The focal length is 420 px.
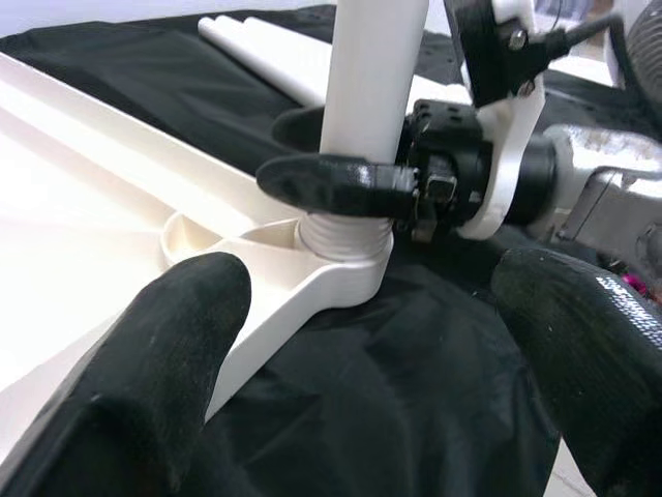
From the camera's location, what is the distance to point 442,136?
7.24 inches

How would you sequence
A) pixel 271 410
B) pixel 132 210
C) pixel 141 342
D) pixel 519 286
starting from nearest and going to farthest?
pixel 141 342 < pixel 519 286 < pixel 271 410 < pixel 132 210

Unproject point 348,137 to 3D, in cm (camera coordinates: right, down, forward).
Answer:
(0.5, -4.7, 17.6)

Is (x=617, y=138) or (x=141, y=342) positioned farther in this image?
(x=617, y=138)

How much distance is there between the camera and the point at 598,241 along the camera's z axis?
0.628 feet

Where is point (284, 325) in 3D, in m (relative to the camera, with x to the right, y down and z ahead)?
(-0.021, 0.031, 0.176)

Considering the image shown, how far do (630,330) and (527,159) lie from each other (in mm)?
142

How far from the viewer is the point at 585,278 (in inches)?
2.92

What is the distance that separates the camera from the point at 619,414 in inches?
2.45

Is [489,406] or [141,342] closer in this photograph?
[141,342]

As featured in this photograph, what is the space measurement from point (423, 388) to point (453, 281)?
0.234ft

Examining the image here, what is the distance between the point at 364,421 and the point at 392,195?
3.52 inches

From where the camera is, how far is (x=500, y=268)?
100 millimetres

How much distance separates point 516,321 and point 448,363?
0.100 m

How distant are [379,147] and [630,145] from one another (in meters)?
0.115

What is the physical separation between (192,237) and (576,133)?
7.49 inches

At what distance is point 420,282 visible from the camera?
223 millimetres

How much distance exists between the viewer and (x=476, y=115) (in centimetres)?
19.2

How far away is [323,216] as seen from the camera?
18.7 centimetres

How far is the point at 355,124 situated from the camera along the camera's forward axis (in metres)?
0.173

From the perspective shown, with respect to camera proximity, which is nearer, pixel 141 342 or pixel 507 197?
pixel 141 342

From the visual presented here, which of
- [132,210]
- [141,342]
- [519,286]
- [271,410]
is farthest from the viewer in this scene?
[132,210]

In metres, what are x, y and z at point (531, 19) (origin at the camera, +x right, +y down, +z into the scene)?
(0.069, -0.082, 0.148)
